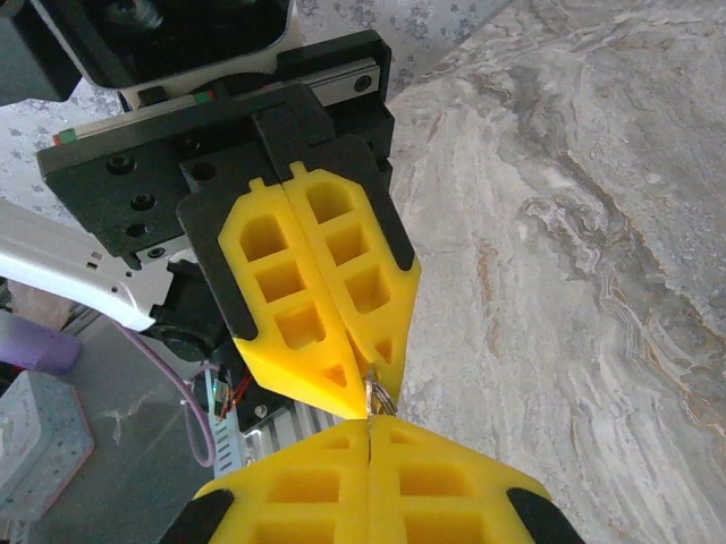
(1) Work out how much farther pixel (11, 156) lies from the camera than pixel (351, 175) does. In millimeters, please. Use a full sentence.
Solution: Measured from the camera, pixel (11, 156) sits behind pixel (351, 175) by 461 millimeters.
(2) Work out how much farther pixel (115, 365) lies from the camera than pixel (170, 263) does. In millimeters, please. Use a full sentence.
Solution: Measured from the camera, pixel (115, 365) sits behind pixel (170, 263) by 257 millimeters.
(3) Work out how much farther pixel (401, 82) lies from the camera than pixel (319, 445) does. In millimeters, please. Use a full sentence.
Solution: Measured from the camera, pixel (401, 82) sits behind pixel (319, 445) by 628 millimeters.
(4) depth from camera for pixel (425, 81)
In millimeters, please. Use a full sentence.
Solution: Relative to the camera, pixel (425, 81) sits at a depth of 623 millimeters.
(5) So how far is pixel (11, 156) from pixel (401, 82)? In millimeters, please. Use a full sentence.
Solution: The real-world distance between pixel (11, 156) and pixel (401, 82) is approximately 560 millimeters.
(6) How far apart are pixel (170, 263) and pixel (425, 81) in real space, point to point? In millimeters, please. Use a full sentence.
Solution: The straight-line distance between pixel (170, 263) and pixel (425, 81) is 427 millimeters.
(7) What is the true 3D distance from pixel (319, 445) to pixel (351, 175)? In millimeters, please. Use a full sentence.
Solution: The estimated distance from pixel (351, 175) to pixel (319, 445) is 70 millimeters.
